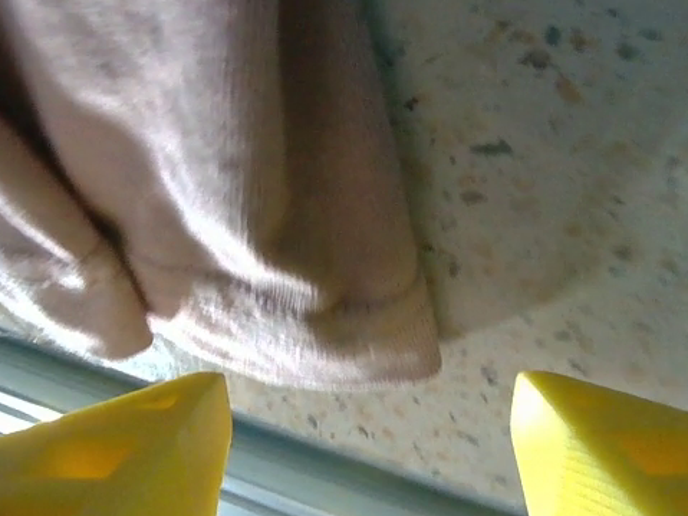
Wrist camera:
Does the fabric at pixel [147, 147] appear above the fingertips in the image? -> yes
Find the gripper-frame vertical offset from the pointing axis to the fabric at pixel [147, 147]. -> up 4.2 cm
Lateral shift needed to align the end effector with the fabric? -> left 3.2 cm
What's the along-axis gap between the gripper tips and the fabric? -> 0.7 cm
